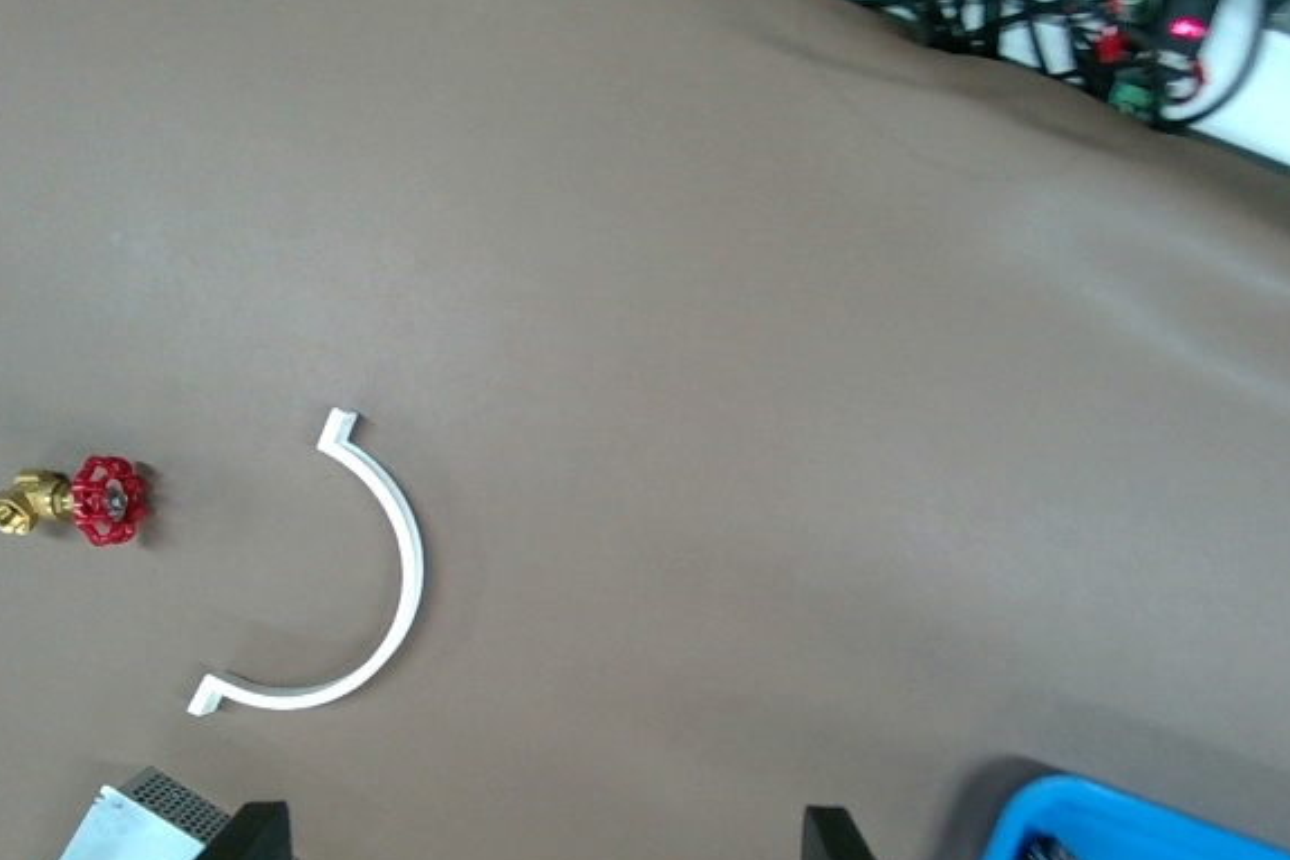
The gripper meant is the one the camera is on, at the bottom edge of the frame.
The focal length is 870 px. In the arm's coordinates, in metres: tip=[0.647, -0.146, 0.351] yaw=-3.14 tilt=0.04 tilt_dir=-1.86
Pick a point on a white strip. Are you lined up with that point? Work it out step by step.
White strip: at (337, 442)
Spot straight below the gripper: (578, 599)
Error right in the picture ≈ -0.135 m
Error up in the picture ≈ 0.094 m
Picture right, in the arm's axes = (cos(yaw), sin(yaw)) = (cos(-3.14), sin(-3.14)) = (-1.000, -0.002)
Picture up, in the arm's axes = (-sin(yaw), cos(yaw)) = (0.002, -1.000)
Move = error right × picture right + error up × picture up = -0.135 × (-1.000, -0.002) + 0.094 × (0.002, -1.000) = (0.135, -0.094) m
Goal = tip + move = (0.647, -0.146) + (0.135, -0.094) = (0.782, -0.240) m
Length of the move = √(0.135² + (-0.094)²) = 0.165 m
Lined up (within 0.02 m)? 0.165 ≥ 0.02, so no
